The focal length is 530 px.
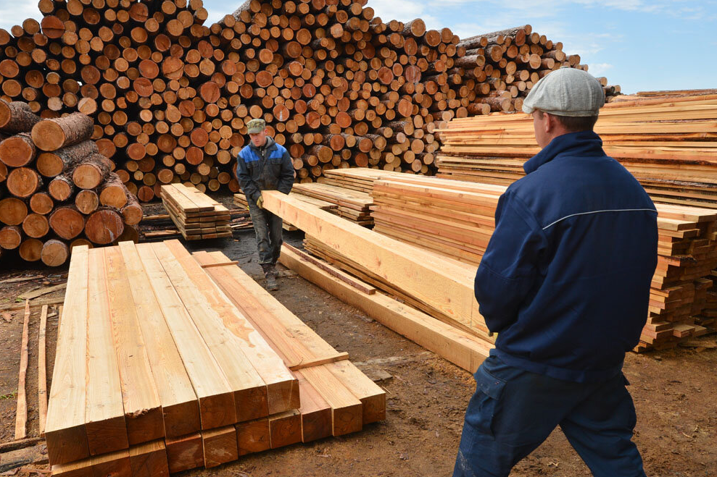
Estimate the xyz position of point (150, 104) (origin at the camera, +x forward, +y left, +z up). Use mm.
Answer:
(10291, 4107, 2640)

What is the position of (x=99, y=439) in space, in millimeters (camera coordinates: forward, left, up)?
(2535, 1291, -1005)

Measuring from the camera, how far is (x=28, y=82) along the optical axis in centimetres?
981

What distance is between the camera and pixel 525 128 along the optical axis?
7228 millimetres

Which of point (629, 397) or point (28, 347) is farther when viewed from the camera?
point (28, 347)

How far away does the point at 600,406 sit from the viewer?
2062mm

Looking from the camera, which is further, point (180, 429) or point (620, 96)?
point (620, 96)

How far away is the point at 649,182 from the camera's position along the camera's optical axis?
5.46 metres

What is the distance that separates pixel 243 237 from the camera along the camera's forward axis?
8936 millimetres

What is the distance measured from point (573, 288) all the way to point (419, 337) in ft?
9.71

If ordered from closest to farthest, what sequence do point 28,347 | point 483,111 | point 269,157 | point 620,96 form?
point 28,347, point 269,157, point 620,96, point 483,111

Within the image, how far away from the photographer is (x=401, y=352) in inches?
182

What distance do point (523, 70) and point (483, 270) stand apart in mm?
12249

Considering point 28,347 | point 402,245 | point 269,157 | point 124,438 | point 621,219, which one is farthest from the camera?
point 269,157

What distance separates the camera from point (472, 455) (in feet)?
7.09

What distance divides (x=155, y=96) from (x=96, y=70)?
1171mm

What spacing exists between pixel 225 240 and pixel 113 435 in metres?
6.29

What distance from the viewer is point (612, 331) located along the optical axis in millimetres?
1939

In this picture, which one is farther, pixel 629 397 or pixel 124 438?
pixel 124 438

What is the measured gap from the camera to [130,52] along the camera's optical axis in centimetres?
1004

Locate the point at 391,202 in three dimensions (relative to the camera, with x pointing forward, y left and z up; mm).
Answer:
(6632, -411, 449)

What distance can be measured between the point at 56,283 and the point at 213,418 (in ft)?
16.1

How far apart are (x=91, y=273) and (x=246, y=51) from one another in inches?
289
